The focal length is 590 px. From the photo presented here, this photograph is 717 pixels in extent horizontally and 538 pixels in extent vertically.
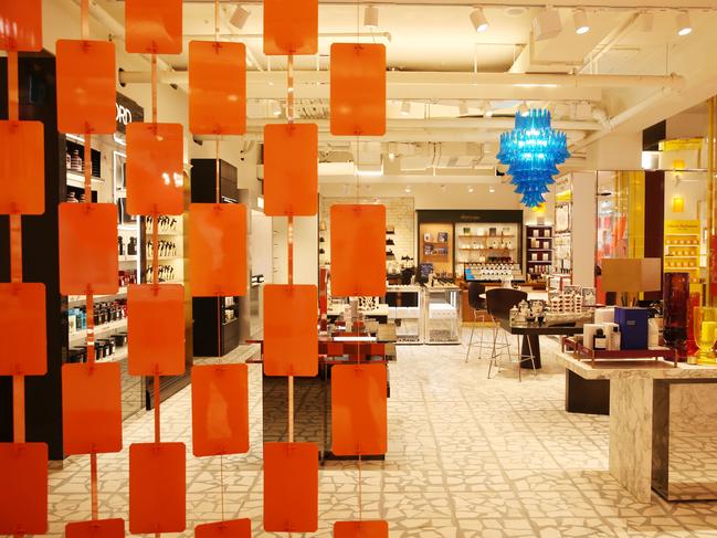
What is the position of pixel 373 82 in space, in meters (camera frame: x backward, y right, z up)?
(-2.11, 0.06, 0.67)

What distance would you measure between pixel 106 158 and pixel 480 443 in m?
3.91

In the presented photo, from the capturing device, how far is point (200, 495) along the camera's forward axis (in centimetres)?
362

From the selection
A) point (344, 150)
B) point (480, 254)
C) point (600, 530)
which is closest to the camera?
point (600, 530)

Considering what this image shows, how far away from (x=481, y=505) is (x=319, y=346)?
1.48m

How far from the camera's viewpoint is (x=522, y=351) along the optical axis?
25.1 ft

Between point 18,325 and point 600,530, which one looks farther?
point 600,530

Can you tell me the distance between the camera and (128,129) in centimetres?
214

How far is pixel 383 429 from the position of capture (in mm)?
2189

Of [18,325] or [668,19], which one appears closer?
[18,325]

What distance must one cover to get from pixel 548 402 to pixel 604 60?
178 inches

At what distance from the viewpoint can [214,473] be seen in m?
4.01

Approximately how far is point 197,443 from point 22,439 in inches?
26.1

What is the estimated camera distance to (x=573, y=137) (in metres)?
9.41

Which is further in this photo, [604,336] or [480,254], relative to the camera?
[480,254]

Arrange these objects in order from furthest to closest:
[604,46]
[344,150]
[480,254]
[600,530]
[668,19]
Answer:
[480,254] > [344,150] > [604,46] > [668,19] > [600,530]

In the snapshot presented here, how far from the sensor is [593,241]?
9492mm

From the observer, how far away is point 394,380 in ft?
22.3

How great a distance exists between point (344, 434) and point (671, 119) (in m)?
9.58

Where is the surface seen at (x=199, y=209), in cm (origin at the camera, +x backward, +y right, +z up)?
(-212, -58, 22)

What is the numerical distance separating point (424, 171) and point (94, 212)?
13028mm

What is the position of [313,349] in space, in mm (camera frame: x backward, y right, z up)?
(-2160, -167, -297)

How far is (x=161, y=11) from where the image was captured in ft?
7.11
